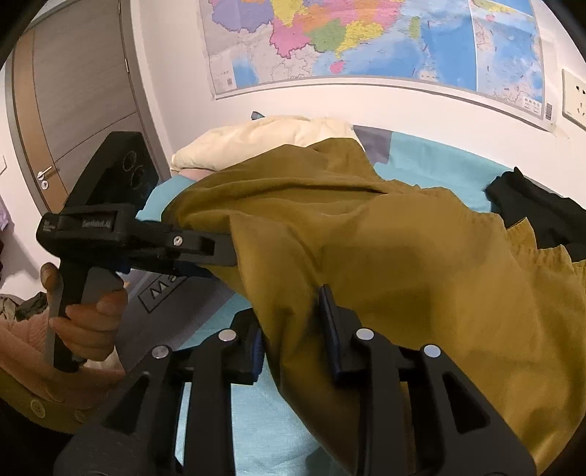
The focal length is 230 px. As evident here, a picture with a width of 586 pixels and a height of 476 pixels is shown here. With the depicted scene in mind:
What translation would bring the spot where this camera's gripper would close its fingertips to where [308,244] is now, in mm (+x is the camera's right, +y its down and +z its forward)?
(8, -31, 14)

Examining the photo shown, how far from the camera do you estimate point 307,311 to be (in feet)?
0.336

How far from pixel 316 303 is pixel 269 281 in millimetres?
28

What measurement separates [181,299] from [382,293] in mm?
190

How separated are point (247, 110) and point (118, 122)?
988 mm

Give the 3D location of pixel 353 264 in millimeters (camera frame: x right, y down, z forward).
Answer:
(38, 19, 143)

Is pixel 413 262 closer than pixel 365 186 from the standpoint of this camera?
Yes

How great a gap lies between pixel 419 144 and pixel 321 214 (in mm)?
307

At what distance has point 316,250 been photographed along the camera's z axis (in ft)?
0.469

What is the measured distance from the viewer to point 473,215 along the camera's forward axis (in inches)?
7.15

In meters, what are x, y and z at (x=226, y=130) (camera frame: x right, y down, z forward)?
(-0.134, -0.205, 0.394)

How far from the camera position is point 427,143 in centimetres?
32.9

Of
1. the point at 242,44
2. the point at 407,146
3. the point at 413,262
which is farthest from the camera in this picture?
the point at 242,44

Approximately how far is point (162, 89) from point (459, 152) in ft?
4.416

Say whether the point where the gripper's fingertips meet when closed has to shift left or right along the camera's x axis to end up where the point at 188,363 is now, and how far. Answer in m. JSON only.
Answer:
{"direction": "left", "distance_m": 0.038}

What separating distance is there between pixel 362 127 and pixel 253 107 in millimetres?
347

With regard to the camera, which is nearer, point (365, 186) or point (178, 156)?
point (365, 186)

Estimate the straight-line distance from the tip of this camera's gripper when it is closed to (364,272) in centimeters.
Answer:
4.7

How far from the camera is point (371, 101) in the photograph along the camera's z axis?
14.29 inches

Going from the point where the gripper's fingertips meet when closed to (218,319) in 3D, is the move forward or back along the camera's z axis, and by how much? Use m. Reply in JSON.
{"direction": "forward", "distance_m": 0.059}

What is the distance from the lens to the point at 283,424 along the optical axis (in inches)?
4.48

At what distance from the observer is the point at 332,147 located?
0.926 ft

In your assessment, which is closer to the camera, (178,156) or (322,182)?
(322,182)

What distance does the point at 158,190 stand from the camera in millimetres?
433

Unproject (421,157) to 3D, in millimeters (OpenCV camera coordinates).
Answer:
(226, -139, 342)

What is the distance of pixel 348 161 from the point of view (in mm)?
277

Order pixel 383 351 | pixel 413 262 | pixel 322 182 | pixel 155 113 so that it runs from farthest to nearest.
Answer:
1. pixel 155 113
2. pixel 322 182
3. pixel 413 262
4. pixel 383 351
